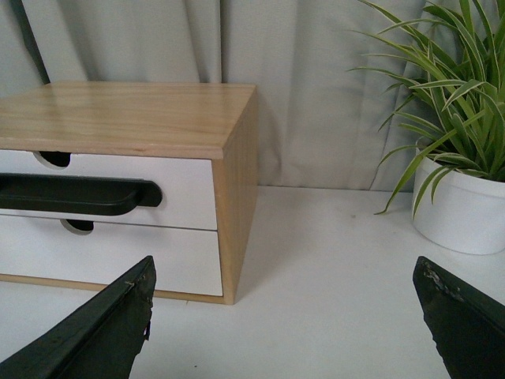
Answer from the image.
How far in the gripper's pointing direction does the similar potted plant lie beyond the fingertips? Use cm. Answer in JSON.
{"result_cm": 30.4}
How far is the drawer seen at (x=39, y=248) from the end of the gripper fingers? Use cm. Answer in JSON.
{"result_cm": 38.4}
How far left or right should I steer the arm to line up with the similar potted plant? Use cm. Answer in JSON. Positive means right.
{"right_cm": 26.3}
